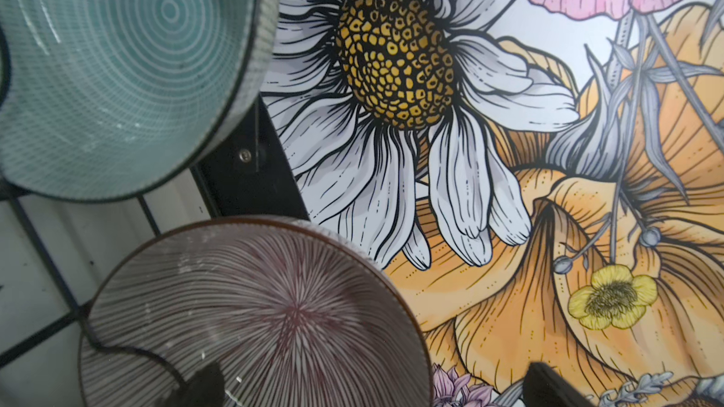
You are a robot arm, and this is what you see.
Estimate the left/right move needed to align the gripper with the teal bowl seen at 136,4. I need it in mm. left: 77 mm
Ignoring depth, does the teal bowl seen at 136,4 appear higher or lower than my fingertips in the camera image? higher
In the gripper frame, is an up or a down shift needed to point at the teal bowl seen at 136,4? up
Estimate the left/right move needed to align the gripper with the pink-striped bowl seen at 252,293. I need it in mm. left: 52 mm
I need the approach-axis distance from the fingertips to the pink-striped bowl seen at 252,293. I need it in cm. about 4 cm
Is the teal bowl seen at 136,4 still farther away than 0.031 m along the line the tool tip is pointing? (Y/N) Y
